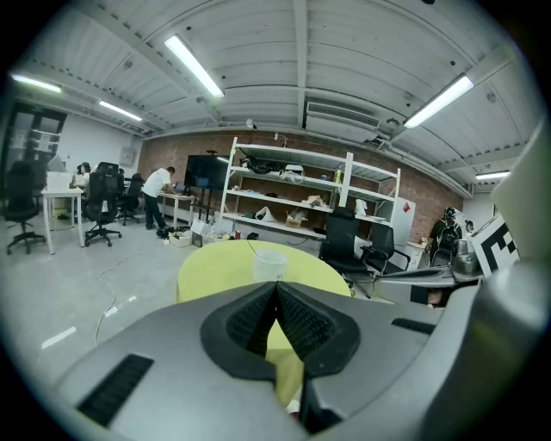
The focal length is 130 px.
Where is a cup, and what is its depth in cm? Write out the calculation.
Position in the image: (269, 263)
Opposite edges: (253, 265), (286, 265)
Apparent size = 286 − 253 = 33 px
Actual size ≈ 10.4 cm
Distance from the camera = focal length × actual size / apparent size = 130 × 10.4 / 33 = 41.0 cm
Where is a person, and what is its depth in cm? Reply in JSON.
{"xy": [154, 195], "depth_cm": 230.7}
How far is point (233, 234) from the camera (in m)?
2.627
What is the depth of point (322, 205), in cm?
237.8
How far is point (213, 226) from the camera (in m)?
2.051
